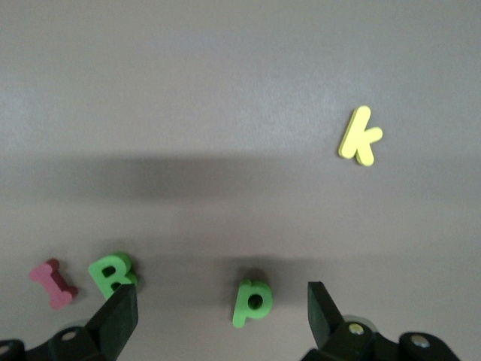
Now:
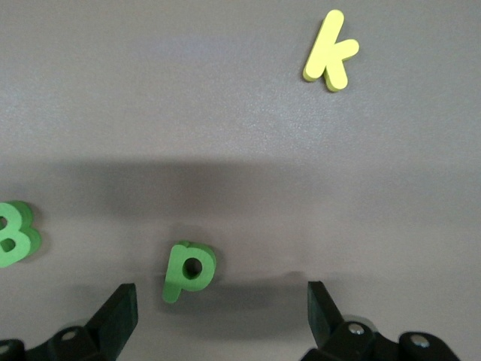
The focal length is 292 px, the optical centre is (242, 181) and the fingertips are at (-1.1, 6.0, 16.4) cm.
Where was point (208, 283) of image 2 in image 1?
[268, 311]
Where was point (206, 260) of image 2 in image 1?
[266, 295]
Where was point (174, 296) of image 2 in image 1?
[241, 322]
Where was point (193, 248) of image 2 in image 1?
[255, 286]
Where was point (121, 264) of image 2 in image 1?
[199, 298]
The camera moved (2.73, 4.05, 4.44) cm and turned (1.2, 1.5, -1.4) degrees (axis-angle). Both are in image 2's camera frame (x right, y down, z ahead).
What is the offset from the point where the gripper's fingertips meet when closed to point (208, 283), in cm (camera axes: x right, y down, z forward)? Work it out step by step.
Match in image 1: (268, 311)
Lens distortion: small
Corrected for the turn = (268, 311) rotated by (-1.2, -1.5, 1.4) degrees = (257, 319)
Parallax in x = 257 − 208 = 49 px
Pixels from centre = 257 − 242 = 15 px
Depth = (focal length × move right − pixels from centre × move ahead) ÷ parallax = (292 × 2.73 − 15 × 4.44) ÷ 49 = (797.16 − 66.6) ÷ 49 = 730.56 ÷ 49 = 14.9 cm
Right of the camera = (x − centre x) × depth ÷ focal length = (208 − 242) × 14.9 ÷ 292 = -1.7 cm
Down from the camera = (y − centre y) × depth ÷ focal length = (283 − 181) × 14.9 ÷ 292 = 5.2 cm
From the fingertips = (right, down, depth) − fingertips = (-1.7, 5.2, 14.9) − (-1.1, 6.0, 16.4) = (-0.6, -0.8, -1.5) cm
Between the fingers? yes
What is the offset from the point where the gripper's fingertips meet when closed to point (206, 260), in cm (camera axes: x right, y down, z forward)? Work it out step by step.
Match in image 1: (266, 295)
Lens distortion: small
Corrected for the turn = (266, 295) rotated by (-1.2, -1.5, 1.4) degrees = (256, 302)
Parallax in x = 256 − 206 = 50 px
Pixels from centre = 256 − 242 = 14 px
Depth = (focal length × move right − pixels from centre × move ahead) ÷ parallax = (292 × 2.73 − 14 × 4.44) ÷ 50 = (797.16 − 62.16) ÷ 50 = 735 ÷ 50 = 14.7 cm
Right of the camera = (x − centre x) × depth ÷ focal length = (206 − 242) × 14.7 ÷ 292 = -1.8 cm
Down from the camera = (y − centre y) × depth ÷ focal length = (260 − 181) × 14.7 ÷ 292 = 4.0 cm
From the fingertips = (right, down, depth) − fingertips = (-1.8, 4.0, 14.7) − (-1.1, 6.0, 16.4) = (-0.7, -2.0, -1.7) cm
Between the fingers? no
